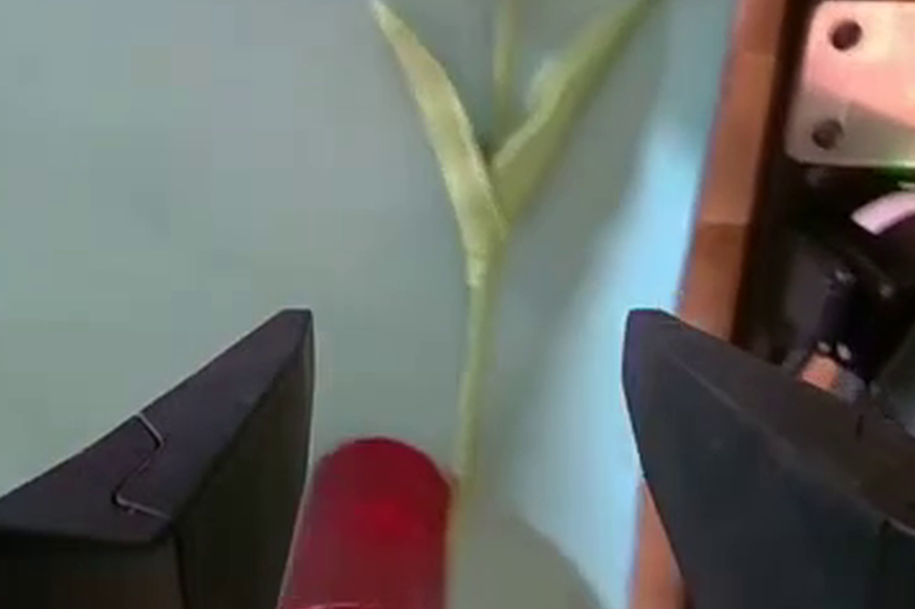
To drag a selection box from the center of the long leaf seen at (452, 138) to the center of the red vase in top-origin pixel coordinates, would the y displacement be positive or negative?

positive

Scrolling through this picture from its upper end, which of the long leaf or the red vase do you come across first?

the long leaf

